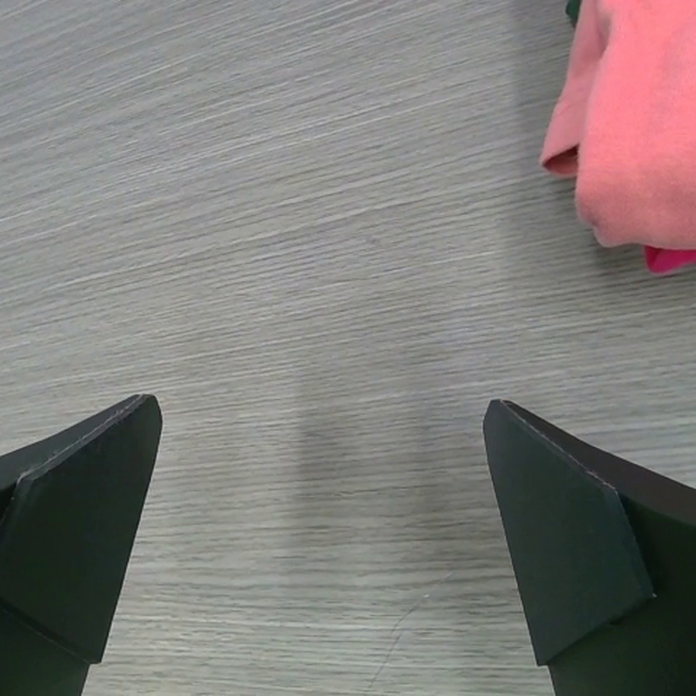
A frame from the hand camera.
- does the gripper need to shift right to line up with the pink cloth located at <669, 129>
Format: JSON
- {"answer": true}
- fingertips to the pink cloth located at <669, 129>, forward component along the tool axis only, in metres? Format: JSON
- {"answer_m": 0.041}
